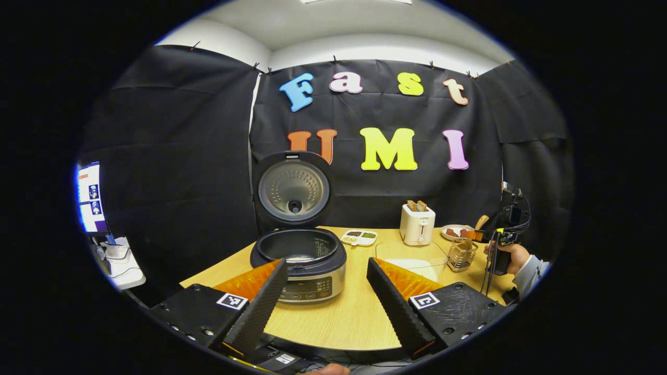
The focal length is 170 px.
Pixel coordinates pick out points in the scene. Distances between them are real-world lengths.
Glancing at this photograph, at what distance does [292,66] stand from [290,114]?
52.6 cm

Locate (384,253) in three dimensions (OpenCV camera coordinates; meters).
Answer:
(0.188, 0.271, 0.537)

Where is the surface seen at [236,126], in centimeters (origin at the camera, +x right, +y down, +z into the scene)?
(-61.8, -44.3, 86.7)

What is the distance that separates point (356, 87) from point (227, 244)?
140.7 centimetres

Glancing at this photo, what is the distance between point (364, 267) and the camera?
45.5 cm

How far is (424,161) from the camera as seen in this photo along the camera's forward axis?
856 millimetres

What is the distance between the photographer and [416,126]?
2.801ft

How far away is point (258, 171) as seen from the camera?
38.7 cm

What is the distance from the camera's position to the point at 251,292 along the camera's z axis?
0.077m

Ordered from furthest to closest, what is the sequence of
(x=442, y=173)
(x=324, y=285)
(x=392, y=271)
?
(x=442, y=173)
(x=324, y=285)
(x=392, y=271)

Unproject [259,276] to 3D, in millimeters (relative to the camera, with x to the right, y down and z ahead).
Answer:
(-56, 77, 101)

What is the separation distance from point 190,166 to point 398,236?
1122 mm

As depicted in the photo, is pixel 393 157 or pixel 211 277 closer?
pixel 211 277

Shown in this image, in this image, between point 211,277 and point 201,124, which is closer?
point 211,277

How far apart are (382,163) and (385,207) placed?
0.927ft

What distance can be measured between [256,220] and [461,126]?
158.1cm

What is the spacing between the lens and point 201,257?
2.147 feet

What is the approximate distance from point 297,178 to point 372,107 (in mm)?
766

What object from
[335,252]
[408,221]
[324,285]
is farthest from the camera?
[408,221]

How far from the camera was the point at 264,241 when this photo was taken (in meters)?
0.366

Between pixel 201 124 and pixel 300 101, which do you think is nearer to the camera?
pixel 201 124

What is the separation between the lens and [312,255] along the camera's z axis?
17.78 inches

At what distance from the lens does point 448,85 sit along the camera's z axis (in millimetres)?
752
